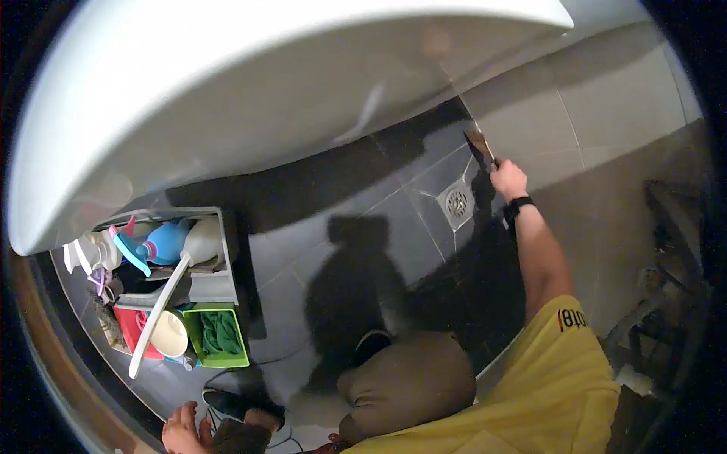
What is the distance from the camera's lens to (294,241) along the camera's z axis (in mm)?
455

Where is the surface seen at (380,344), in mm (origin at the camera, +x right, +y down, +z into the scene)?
(39, 288, 519)

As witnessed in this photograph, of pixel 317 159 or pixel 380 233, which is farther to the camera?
pixel 380 233

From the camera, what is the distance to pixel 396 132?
48.3 centimetres

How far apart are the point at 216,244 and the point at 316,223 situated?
207 millimetres

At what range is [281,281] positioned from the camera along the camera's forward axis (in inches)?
17.68

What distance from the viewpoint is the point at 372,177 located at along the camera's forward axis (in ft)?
1.583

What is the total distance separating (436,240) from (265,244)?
385 millimetres

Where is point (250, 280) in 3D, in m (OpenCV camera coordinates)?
(-0.234, 0.109, 0.430)

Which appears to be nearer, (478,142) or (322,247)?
(322,247)

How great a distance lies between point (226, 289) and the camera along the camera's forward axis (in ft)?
1.029

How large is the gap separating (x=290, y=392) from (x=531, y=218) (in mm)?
689

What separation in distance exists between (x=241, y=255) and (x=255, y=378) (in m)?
0.321

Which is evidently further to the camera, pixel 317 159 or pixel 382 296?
pixel 382 296

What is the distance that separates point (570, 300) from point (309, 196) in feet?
1.580

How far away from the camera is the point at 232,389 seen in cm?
41.9

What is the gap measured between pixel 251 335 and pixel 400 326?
1.154 ft

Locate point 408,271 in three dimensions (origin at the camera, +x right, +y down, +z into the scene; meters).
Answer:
(0.103, 0.104, 0.529)

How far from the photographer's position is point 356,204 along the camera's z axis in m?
0.482

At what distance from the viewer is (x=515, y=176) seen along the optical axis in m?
0.410

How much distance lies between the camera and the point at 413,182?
0.512 meters
